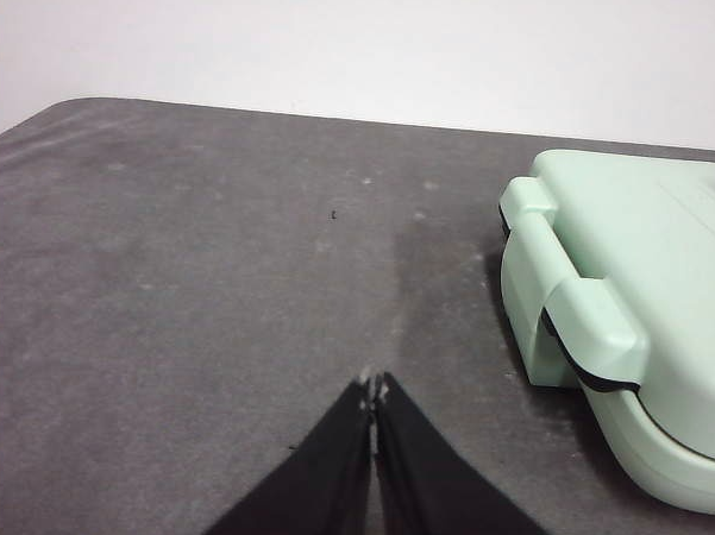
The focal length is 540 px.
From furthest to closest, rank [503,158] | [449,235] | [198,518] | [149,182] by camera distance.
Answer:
[503,158]
[149,182]
[449,235]
[198,518]

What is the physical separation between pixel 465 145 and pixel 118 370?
48.5 centimetres

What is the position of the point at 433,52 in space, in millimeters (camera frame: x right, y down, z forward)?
(93, -263, 658)

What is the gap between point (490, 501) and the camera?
0.073 meters

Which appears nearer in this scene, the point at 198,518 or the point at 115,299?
the point at 198,518

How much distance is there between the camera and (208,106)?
69.7 centimetres

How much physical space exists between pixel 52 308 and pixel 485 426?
0.261 m

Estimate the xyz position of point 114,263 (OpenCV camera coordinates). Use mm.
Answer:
(-167, -3, 379)

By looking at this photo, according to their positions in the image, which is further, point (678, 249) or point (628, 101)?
point (628, 101)

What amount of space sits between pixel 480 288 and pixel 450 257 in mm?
44

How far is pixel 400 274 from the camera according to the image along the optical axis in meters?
0.394

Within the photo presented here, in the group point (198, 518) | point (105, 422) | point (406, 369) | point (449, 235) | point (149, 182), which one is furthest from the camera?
point (149, 182)

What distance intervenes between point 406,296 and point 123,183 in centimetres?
28.4

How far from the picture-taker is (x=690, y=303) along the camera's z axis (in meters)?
0.227

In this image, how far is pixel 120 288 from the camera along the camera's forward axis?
0.355 metres

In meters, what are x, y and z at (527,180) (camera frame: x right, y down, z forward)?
(0.114, -0.059, 0.359)

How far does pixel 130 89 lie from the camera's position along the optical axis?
26.91 inches

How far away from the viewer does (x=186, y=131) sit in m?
0.618

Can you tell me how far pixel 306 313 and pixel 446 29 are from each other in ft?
1.494

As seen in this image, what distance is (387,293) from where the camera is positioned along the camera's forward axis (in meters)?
0.372

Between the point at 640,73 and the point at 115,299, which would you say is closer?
the point at 115,299

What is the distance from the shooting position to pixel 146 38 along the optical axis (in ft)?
2.140

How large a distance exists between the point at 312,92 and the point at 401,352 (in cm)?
46.4
